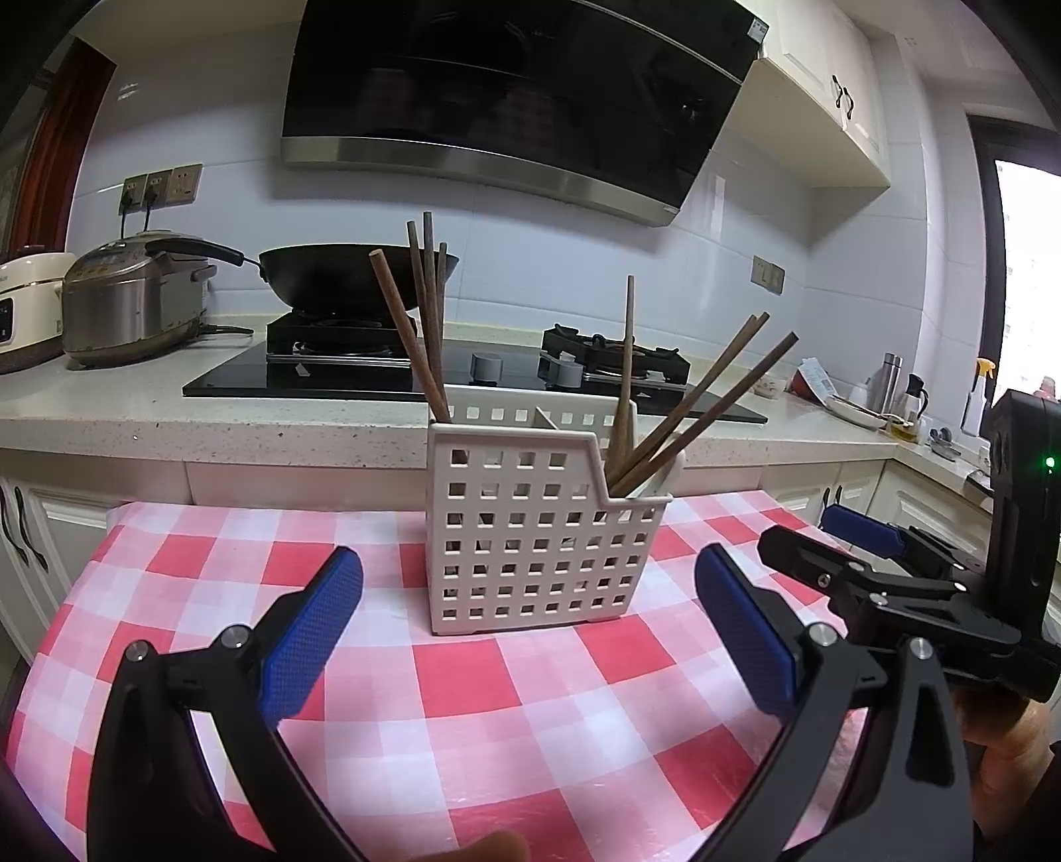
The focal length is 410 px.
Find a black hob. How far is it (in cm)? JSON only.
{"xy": [245, 375], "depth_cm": 38.1}
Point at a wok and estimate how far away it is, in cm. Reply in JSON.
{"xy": [318, 280], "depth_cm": 42.8}
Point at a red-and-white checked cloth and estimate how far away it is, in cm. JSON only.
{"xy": [613, 740], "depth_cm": 17.8}
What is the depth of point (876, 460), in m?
0.731
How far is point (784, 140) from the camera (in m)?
0.825
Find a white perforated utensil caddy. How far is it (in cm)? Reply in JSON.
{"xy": [528, 537], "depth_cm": 22.6}
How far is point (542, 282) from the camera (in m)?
0.924
